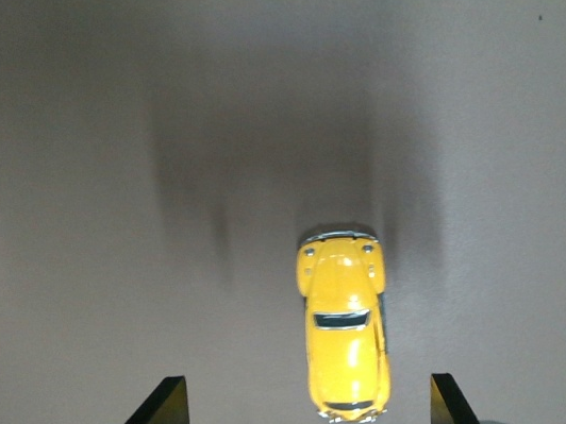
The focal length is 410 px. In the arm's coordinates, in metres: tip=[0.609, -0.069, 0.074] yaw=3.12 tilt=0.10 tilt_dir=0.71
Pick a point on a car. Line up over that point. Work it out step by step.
Car: pixel (343, 329)
Going straight down, the gripper lands at: (318, 344)
Gap right in the image ≈ 0.012 m
Gap up in the image ≈ 0.008 m
Image right, in the arm's axes = (cos(yaw), sin(yaw)) = (cos(3.12), sin(3.12)) = (-1.000, 0.022)
Image up, in the arm's axes = (-sin(yaw), cos(yaw)) = (-0.022, -1.000)
Move = gap right × image right + gap up × image up = 0.012 × (-1.000, 0.022) + 0.008 × (-0.022, -1.000) = (-0.012, -0.008) m
New position = tip + move = (0.609, -0.069) + (-0.012, -0.008) = (0.597, -0.077) m
Distance to move = √((-0.012)² + (-0.008)²) = 0.014 m
Already lined up (within 0.02 m)? 0.014 < 0.02, so yes
